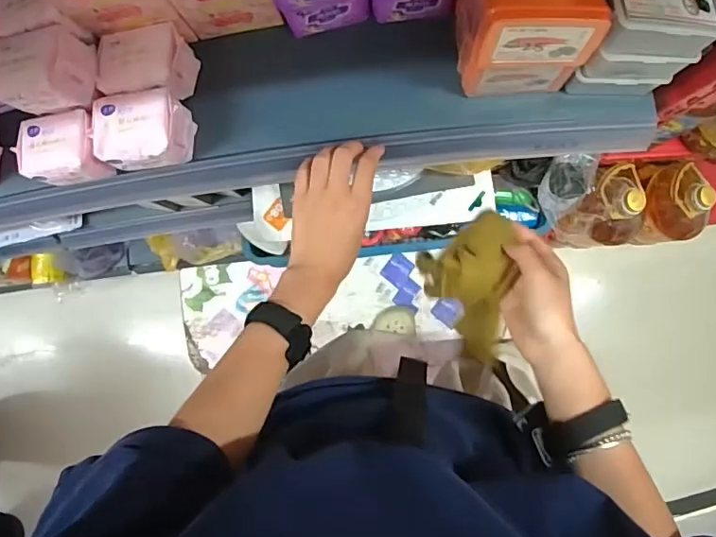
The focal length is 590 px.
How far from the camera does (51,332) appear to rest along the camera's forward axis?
1545mm

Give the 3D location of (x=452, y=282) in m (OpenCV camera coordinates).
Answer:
(0.085, 0.013, 0.526)

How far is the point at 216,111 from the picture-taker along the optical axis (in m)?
0.572

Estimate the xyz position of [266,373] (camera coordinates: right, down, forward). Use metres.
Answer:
(-0.071, 0.080, 0.442)

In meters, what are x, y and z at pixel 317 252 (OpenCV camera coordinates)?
(-0.036, -0.014, 0.516)

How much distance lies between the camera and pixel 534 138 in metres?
0.554

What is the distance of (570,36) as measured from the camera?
40.9cm

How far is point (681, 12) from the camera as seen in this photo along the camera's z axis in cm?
36.7

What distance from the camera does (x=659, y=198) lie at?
3.800 feet

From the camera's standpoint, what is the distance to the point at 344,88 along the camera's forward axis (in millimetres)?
558

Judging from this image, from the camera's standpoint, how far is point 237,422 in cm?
40.2

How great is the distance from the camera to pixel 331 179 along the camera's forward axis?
515mm
